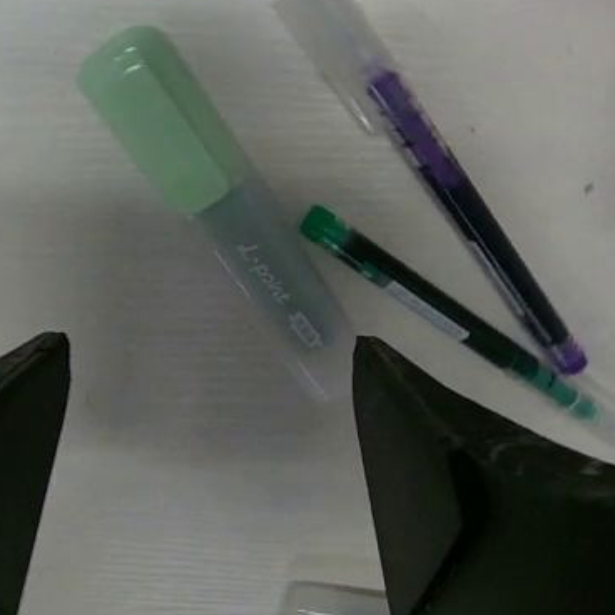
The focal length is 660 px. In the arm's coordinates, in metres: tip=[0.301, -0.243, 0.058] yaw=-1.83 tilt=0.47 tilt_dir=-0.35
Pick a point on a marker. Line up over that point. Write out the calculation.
Marker: at (328, 22)
Where the gripper would land: (207, 268)
Error right in the image ≈ 0.031 m
Error up in the image ≈ 0.068 m
Image right, in the arm's axes = (cos(yaw), sin(yaw)) = (cos(-1.83), sin(-1.83)) = (-0.256, -0.967)
Image up, in the arm's axes = (-sin(yaw), cos(yaw)) = (0.967, -0.256)
Move = error right × image right + error up × image up = 0.031 × (-0.256, -0.967) + 0.068 × (0.967, -0.256) = (0.058, -0.047) m
Target = tip + move = (0.301, -0.243) + (0.058, -0.047) = (0.359, -0.290) m
Distance to move = √(0.058² + (-0.047)²) = 0.075 m
Lined up before moving (within 0.02 m)? 0.075 ≥ 0.02, so no
